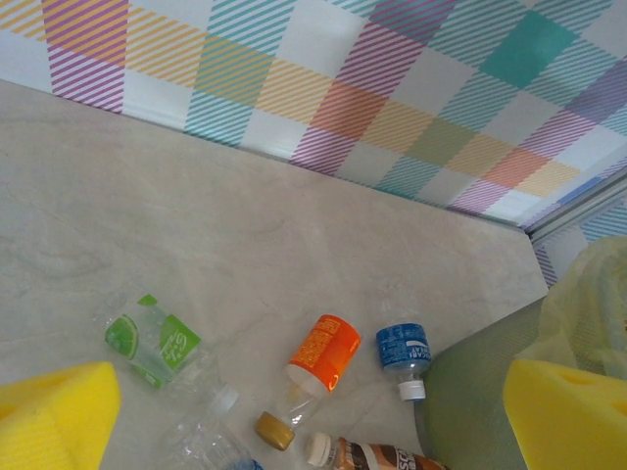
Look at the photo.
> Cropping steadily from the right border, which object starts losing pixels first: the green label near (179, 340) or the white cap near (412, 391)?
The white cap.
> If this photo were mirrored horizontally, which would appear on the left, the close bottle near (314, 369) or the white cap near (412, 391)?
The white cap.
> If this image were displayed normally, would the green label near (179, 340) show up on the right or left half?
Left.
